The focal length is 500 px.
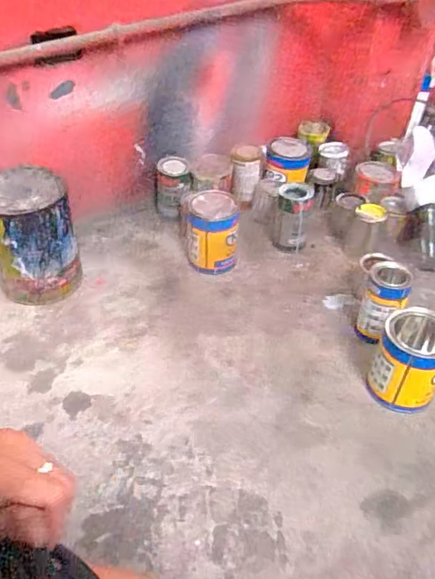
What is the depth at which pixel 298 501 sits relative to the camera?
2.151 feet

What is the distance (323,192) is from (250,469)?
28.51 inches

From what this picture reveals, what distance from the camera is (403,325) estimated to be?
775 mm

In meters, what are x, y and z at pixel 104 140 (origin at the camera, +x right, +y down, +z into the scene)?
(-0.227, -0.297, 1.019)

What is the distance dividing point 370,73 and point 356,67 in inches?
1.52

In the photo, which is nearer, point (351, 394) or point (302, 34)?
point (351, 394)

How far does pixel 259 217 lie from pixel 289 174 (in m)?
0.12

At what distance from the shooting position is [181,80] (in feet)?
3.54

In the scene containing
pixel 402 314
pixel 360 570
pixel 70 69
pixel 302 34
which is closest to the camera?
pixel 360 570

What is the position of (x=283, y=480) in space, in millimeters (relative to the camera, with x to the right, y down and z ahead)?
(92, 268, 678)

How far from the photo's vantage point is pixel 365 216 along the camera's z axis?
3.430 ft

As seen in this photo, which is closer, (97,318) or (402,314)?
(402,314)

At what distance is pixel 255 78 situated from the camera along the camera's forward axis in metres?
1.20

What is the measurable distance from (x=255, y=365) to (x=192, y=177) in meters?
0.47

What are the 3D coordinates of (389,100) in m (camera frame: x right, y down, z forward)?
(0.409, -0.449, 1.249)

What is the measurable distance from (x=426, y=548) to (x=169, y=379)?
440mm

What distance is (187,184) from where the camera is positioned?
1.10 metres

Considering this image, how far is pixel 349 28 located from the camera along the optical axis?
44.35 inches

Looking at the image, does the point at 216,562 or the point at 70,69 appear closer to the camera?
the point at 216,562

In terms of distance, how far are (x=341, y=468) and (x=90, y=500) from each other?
1.159 feet

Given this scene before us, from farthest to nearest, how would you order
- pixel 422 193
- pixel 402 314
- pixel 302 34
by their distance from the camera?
1. pixel 302 34
2. pixel 422 193
3. pixel 402 314

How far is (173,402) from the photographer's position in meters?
0.78

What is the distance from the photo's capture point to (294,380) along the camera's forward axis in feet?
2.70
